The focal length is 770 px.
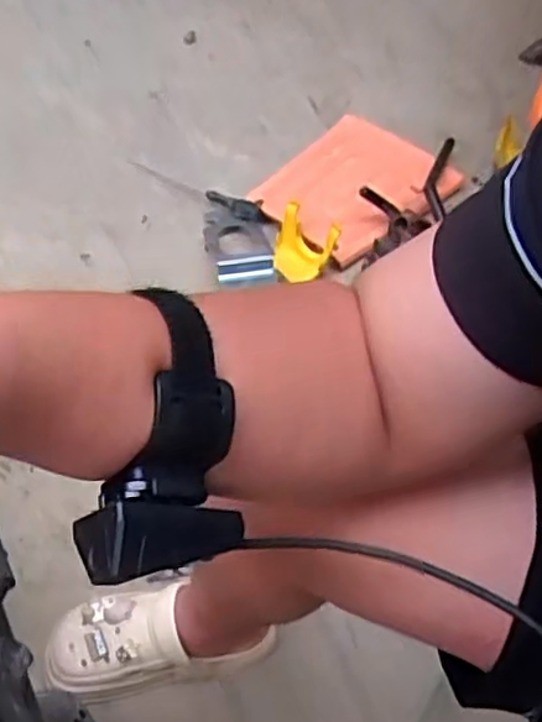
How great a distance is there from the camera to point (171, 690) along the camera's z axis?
0.86 m

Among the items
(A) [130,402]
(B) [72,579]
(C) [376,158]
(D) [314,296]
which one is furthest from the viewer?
(C) [376,158]

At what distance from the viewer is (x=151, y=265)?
1.32 m

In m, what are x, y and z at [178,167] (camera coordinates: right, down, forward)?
(-0.174, -0.357, 1.479)

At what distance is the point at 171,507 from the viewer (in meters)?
0.31

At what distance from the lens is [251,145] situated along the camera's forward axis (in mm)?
1558

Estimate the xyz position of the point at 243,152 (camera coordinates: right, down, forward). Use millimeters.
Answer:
(-57, -400, 1551)

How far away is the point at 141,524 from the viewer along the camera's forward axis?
299 millimetres

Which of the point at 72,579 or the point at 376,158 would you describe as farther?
the point at 376,158

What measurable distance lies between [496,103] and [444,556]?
4.824 ft

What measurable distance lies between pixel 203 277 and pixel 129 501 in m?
1.06

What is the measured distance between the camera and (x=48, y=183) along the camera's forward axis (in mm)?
1357

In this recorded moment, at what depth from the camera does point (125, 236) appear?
1.37 metres

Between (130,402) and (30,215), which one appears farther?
(30,215)

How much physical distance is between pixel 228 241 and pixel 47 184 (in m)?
0.33

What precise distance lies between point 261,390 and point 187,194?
115.4 cm

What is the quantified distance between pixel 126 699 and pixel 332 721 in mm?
236

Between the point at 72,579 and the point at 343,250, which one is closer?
the point at 72,579

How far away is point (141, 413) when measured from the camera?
293mm

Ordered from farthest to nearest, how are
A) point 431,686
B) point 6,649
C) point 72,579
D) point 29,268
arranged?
1. point 29,268
2. point 72,579
3. point 431,686
4. point 6,649

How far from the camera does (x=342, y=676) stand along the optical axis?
2.820 feet

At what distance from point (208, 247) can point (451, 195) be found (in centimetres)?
46.3

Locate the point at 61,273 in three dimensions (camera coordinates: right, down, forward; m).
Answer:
(-0.346, -0.142, 1.275)
